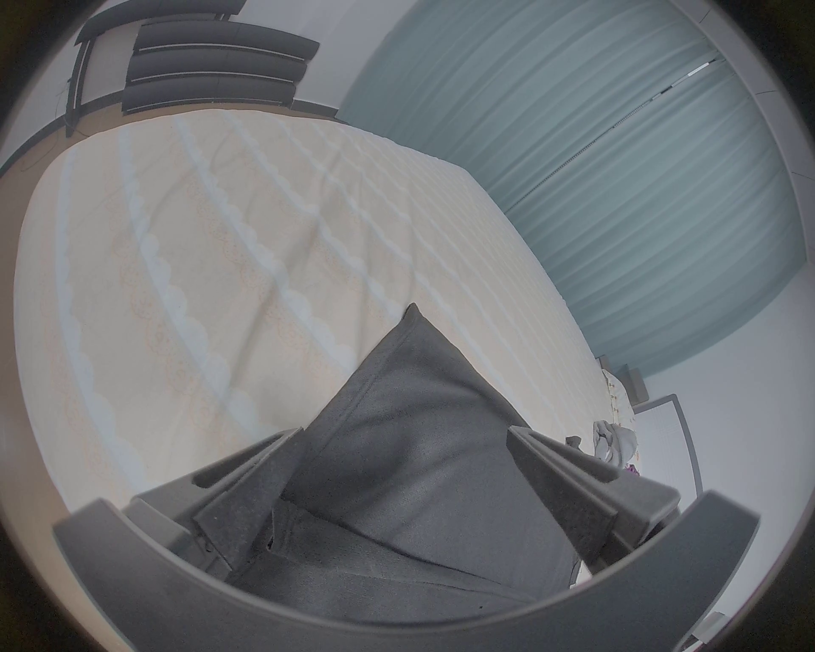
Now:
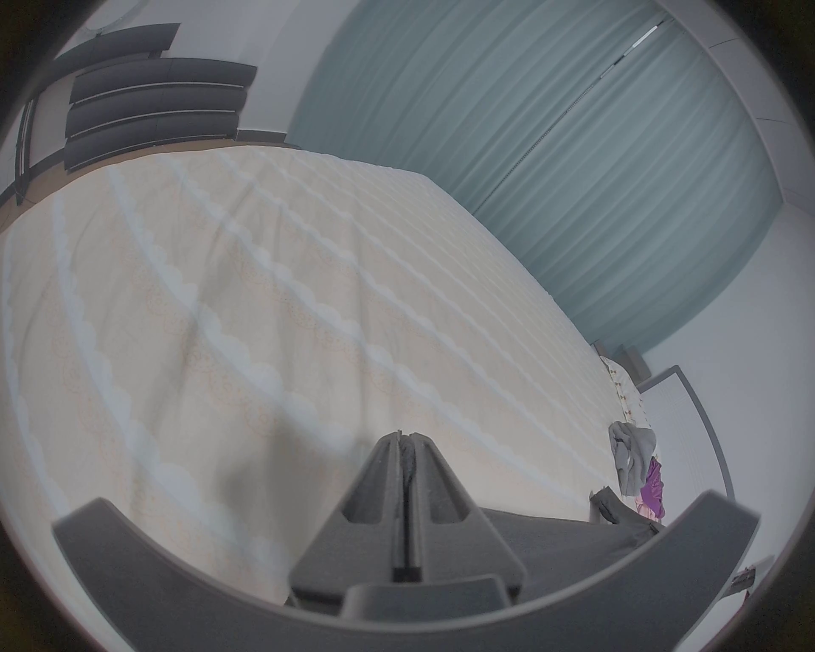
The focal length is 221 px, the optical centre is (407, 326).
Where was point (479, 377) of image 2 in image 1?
[485, 321]
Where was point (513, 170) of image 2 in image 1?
[549, 178]
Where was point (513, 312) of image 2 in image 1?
[523, 295]
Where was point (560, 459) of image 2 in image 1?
[541, 410]
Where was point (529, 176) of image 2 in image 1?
[563, 187]
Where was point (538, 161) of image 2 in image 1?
[573, 174]
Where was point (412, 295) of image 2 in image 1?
[446, 254]
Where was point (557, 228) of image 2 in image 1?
[582, 240]
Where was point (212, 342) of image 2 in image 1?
[328, 240]
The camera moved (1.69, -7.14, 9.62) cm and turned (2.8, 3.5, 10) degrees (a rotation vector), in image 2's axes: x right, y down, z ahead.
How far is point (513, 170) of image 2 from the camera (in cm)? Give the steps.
Same point in image 1: (549, 178)
Lens distortion: too large to triangulate
Depth by eye ~ 102.4 cm
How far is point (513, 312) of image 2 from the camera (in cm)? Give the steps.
Same point in image 1: (523, 295)
Lens distortion: too large to triangulate
Depth by eye ~ 46.0 cm
